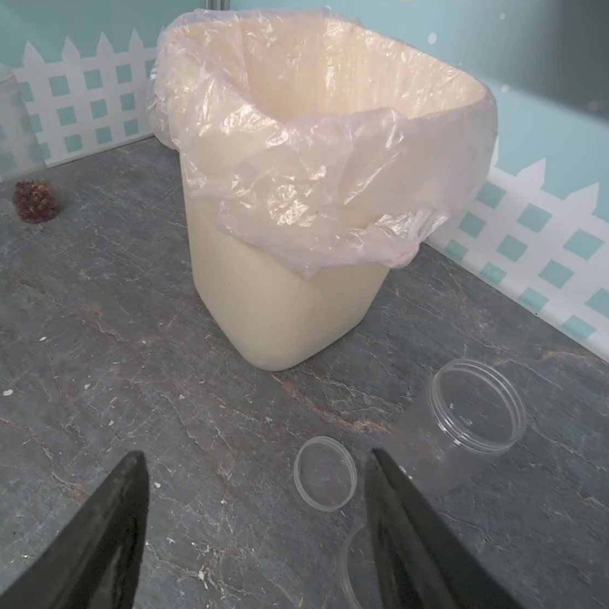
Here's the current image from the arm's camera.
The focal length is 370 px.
Input: How far does the thin plastic liner at x=330, y=135 lie from the point of view of this shot? Answer in a sentence.
Output: In this image, the depth of the thin plastic liner at x=330, y=135 is roughly 18.8cm.
Input: Is the gripper currently to the right of the thin plastic liner at x=330, y=135, so that it must move left?
Output: no
Input: In the wrist cam view, is the thin plastic liner at x=330, y=135 up or down from where the gripper points, and by how much? Answer in a sentence.
Output: The up/down offset of the thin plastic liner at x=330, y=135 from the tool axis, in the gripper frame, is 6.2cm up.
